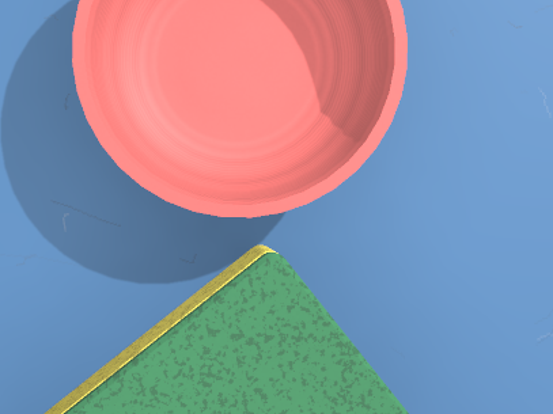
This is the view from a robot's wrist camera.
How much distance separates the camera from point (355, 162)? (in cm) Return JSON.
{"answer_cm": 18.7}
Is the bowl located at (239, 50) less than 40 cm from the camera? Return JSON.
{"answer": true}
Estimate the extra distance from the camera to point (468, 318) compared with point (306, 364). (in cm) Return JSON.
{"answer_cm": 4.2}
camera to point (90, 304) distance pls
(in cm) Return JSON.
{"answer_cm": 20.0}
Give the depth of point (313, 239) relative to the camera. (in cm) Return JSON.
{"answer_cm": 20.6}
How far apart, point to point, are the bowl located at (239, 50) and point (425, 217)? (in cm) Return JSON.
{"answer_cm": 6.5}
